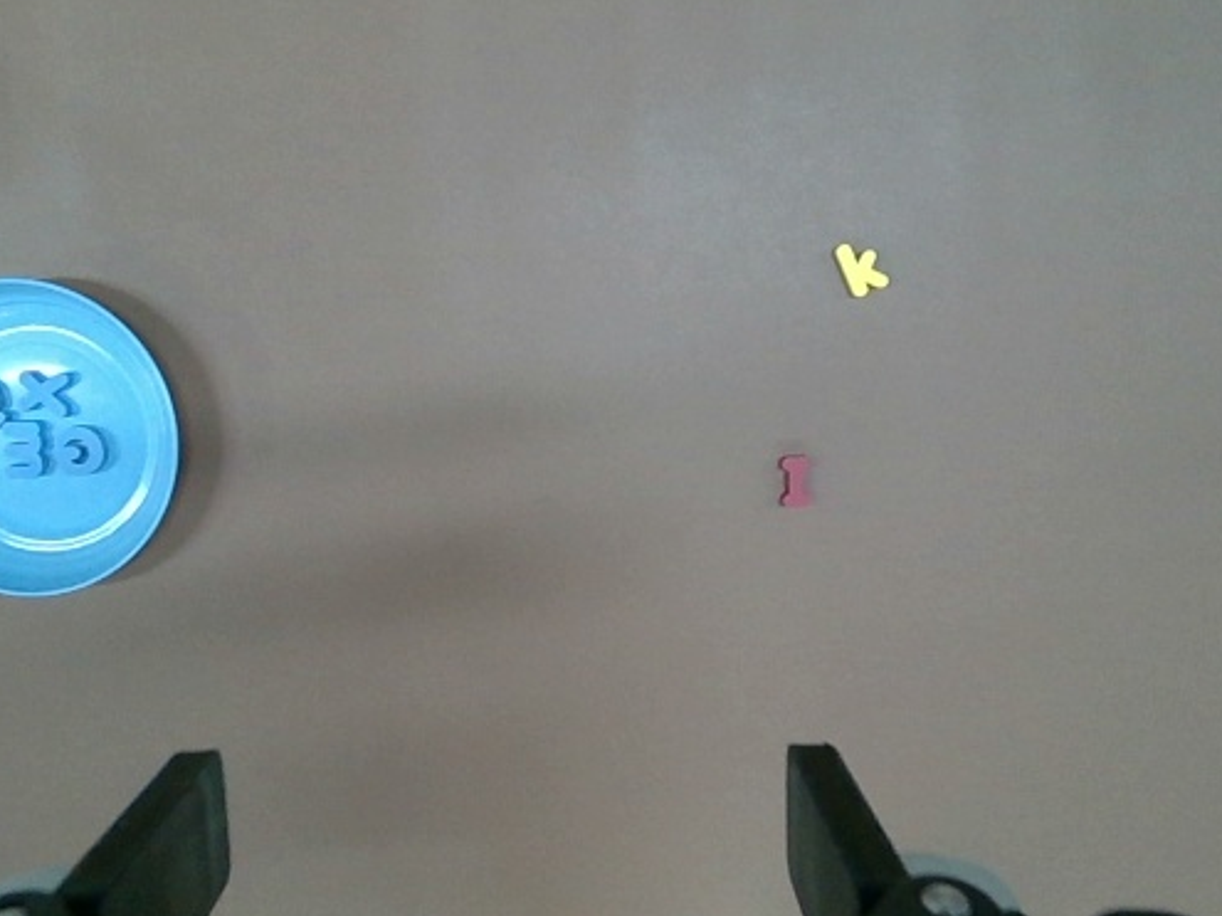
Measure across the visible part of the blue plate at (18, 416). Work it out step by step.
Physical span ≈ 19.7 cm
Edges: (19, 280), (19, 593)
Span in the image = 593 - 280 = 313 px
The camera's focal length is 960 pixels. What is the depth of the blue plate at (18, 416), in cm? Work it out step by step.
Distance from the camera = focal length · physical span / span in the image = 960 · 19.7 / 313 = 60.4 cm
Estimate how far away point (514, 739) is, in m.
0.626
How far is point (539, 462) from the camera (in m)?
0.604
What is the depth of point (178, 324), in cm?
60.0
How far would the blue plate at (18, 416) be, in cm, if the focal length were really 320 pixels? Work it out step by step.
Distance from the camera = focal length · physical span / span in the image = 320 · 19.7 / 313 = 20.1 cm
